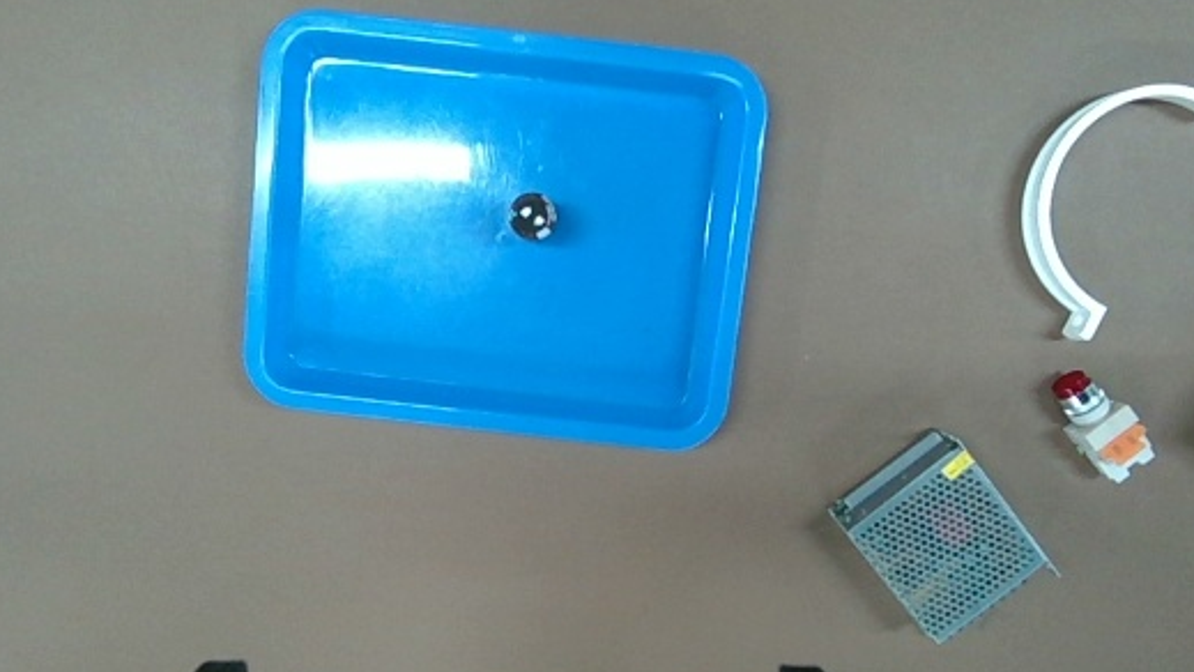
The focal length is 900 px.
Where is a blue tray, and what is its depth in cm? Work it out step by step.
Position in the image: (401, 300)
Endpoints: (254, 203), (745, 257)
Span in pixels = sqrt((745 - 254)^2 + (257 - 203)^2) = 494 px
Physical span: about 33.2 cm
Distance from the camera = focal length * physical span / span in pixels = 900 * 33.2 / 494 = 60.5 cm
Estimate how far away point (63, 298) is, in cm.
63.2
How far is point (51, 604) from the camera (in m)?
0.666
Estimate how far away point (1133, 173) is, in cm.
62.2
